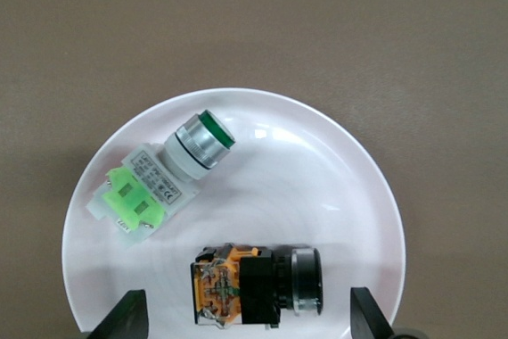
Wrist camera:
Question: How far sideways must you move the gripper to be aligned with the pink plate at pixel (358, 194)?
Answer: I'd say 6.0 cm right.

Question: How far across, left or right, is the orange switch at pixel (256, 285) from the jaws?
Answer: Roughly 0.3 cm right for the orange switch at pixel (256, 285).

Question: Tell me the gap between the fingertips and the green switch at pixel (158, 181).
Answer: Distance is 7.0 cm.

Question: Tell me the distance from the viewpoint to the pink plate at pixel (358, 194).
Answer: The pink plate at pixel (358, 194) sits about 19.2 cm away.

